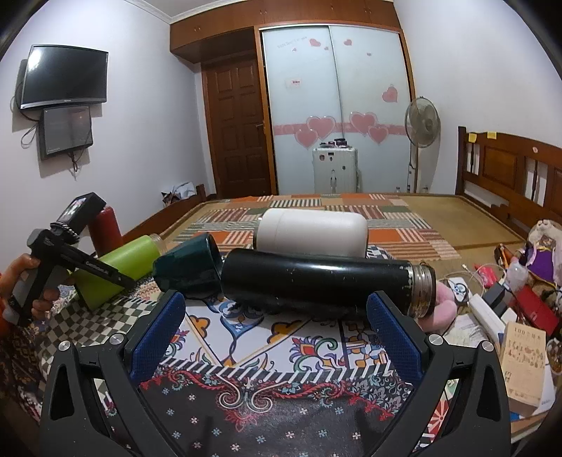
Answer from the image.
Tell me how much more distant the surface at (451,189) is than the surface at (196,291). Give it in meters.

1.04

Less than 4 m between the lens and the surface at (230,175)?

Yes

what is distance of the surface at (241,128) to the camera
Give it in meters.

2.57

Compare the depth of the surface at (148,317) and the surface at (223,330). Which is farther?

surface at (223,330)

